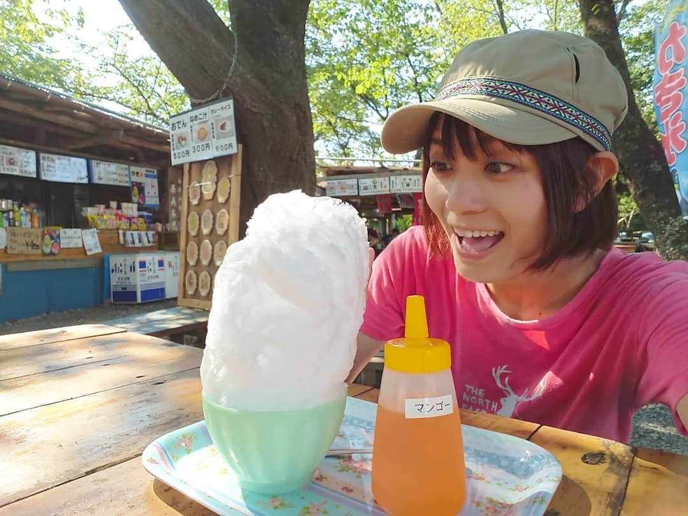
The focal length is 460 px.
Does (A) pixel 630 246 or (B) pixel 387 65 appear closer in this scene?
(B) pixel 387 65

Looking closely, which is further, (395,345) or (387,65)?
(387,65)

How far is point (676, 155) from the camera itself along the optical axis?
282 centimetres

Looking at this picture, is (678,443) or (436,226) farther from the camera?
(678,443)

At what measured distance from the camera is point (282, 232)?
0.61 m

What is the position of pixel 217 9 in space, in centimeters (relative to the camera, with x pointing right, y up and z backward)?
(-237, 465, -855)

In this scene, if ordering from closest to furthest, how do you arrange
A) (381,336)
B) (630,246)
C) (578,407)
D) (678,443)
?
(578,407), (381,336), (678,443), (630,246)

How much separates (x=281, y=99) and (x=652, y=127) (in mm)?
10434

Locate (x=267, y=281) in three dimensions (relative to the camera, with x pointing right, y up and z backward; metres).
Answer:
(-0.10, -0.03, -0.60)

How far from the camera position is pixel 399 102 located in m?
15.1

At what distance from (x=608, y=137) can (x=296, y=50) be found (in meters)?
2.86

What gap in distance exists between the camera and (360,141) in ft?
59.1

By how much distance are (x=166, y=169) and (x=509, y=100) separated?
8.81m

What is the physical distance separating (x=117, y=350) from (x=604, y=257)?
157 centimetres

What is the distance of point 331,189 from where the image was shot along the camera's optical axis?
34.9 feet

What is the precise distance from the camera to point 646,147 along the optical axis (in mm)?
3559

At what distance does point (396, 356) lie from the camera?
0.58m

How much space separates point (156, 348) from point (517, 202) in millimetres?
1301

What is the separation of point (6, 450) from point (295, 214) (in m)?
0.73

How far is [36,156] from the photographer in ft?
21.9

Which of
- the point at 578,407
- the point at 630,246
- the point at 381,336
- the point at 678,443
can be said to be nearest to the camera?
the point at 578,407

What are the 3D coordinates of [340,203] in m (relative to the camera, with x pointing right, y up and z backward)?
(-0.01, 0.09, -0.71)

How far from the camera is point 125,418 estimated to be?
3.33ft
